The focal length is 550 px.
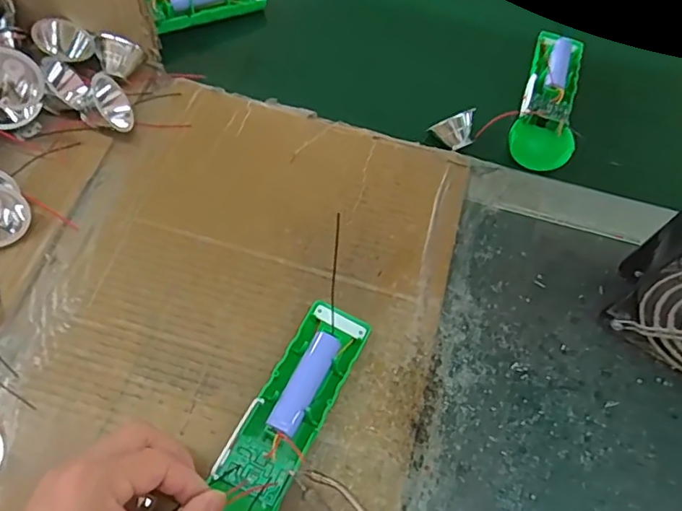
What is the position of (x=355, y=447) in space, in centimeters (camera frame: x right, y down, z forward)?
(0.9, 11.9, 33.8)

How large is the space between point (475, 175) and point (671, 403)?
0.676 feet

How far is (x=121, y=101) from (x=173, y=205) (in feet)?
0.297

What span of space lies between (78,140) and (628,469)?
43.8 centimetres

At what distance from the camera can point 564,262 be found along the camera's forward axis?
401 millimetres

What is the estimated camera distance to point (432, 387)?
1.181ft

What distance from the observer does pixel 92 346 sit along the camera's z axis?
1.150ft

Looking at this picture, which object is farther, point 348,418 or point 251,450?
point 348,418

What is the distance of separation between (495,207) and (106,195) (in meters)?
0.288

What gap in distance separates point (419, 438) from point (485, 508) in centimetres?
5.5

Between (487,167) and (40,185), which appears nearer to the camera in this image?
(40,185)

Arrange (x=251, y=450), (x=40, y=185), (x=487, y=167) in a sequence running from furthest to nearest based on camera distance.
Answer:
(x=487, y=167) > (x=40, y=185) > (x=251, y=450)

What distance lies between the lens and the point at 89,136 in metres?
0.407

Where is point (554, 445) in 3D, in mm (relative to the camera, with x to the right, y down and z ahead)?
(136, 121, 349)

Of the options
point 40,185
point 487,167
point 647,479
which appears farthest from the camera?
point 487,167

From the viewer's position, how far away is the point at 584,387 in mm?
366

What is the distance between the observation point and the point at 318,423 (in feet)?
1.055

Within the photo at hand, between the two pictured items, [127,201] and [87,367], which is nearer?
[87,367]

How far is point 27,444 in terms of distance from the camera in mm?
320

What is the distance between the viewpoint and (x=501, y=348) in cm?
37.5

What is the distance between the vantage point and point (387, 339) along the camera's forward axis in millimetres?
368

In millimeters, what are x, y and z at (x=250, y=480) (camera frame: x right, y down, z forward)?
(-49, 123, 299)

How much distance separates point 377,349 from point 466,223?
12.0 centimetres
